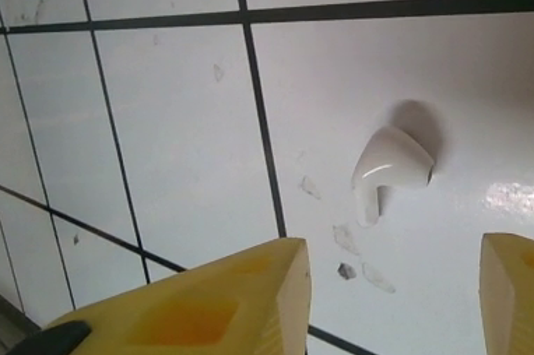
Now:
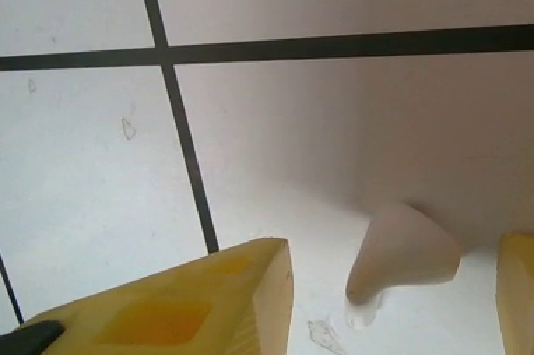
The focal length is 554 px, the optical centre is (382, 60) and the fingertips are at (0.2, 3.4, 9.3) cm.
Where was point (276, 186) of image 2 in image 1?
[313, 116]
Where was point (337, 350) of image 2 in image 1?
[353, 250]
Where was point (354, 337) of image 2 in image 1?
[365, 237]
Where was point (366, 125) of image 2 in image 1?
[374, 69]
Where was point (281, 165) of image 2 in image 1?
[317, 100]
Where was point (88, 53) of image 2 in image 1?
[194, 15]
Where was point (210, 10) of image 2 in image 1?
out of view
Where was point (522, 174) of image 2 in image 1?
[475, 104]
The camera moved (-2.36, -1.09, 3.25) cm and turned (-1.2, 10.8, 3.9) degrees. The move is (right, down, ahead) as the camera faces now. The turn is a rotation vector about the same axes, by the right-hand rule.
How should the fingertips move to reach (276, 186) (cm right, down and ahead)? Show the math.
Match in image 1: (313, 116)
Lens distortion: small
Corrected for the turn = (313, 116) rotated by (1.2, -10.8, -3.9) degrees = (207, 115)
Shift in y = 115 - 186 = -71 px
Pixels from centre = 115 - 60 = 55 px
Depth = (focal length × move down - pixels from centre × move ahead) / shift = (554 × (-1.09) - 55 × 3.25) / (-71) = (-603.86 - 178.75) / (-71) = -782.61 / (-71) = 11.0 cm
Right of the camera = (x - centre x) × depth / focal length = (276 - 382) × 11.0 / 554 = -2.1 cm
Down from the camera = (y - centre y) × depth / focal length = (186 - 60) × 11.0 / 554 = 2.5 cm
From the fingertips = (right, down, depth) - fingertips = (-2.1, 2.5, 11.0) - (0.2, 3.4, 9.3) = (-2.3, -0.9, 1.7) cm
Between the fingers? no
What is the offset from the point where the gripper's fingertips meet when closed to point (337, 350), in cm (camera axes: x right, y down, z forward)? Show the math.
Match in image 1: (353, 250)
Lens distortion: small
Corrected for the turn = (353, 250) rotated by (1.2, -10.8, -3.9) degrees = (260, 247)
Shift in y = 247 - 350 = -103 px
Pixels from centre = 247 - 60 = 187 px
Depth = (focal length × move down - pixels from centre × move ahead) / shift = (554 × (-1.09) - 187 × 3.25) / (-103) = (-603.86 - 607.75) / (-103) = -1211.61 / (-103) = 11.8 cm
Right of the camera = (x - centre x) × depth / focal length = (337 - 382) × 11.8 / 554 = -1.0 cm
Down from the camera = (y - centre y) × depth / focal length = (350 - 60) × 11.8 / 554 = 6.2 cm
From the fingertips = (right, down, depth) - fingertips = (-1.0, 6.2, 11.8) - (0.2, 3.4, 9.3) = (-1.2, 2.8, 2.5) cm
Between the fingers? no
